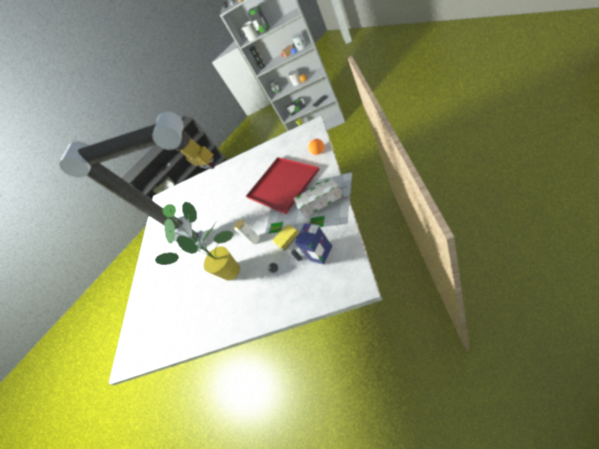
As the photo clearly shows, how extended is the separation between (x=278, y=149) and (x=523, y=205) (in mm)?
1485

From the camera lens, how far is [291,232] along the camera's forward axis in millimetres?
1375

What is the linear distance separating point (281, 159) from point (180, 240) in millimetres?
761

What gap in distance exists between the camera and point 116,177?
1298 mm

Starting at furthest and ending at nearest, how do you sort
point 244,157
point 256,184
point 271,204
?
point 244,157
point 256,184
point 271,204

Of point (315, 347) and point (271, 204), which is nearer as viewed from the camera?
point (271, 204)

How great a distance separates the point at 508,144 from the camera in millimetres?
2208

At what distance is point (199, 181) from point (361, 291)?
129.3cm

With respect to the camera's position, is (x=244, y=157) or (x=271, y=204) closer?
(x=271, y=204)

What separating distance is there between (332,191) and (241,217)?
505 millimetres

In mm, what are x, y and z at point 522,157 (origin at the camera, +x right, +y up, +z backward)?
(1448, 434, -2108)

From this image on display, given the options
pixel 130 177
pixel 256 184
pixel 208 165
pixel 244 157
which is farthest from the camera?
pixel 130 177

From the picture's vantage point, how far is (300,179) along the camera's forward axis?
1592 millimetres

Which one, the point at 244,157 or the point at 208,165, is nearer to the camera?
the point at 208,165

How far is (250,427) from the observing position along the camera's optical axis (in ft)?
6.139

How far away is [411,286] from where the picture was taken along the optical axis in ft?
6.361

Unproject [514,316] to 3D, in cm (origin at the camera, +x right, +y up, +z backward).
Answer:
(107.8, -46.3, -163.1)

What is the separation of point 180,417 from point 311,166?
1.808 metres

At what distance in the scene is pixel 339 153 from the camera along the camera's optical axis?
2891 mm

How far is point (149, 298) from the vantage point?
157.2 centimetres

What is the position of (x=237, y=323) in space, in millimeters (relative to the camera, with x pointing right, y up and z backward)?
(-244, -386, -1272)

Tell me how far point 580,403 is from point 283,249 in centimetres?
139.9

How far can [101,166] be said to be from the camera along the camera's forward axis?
4.109ft
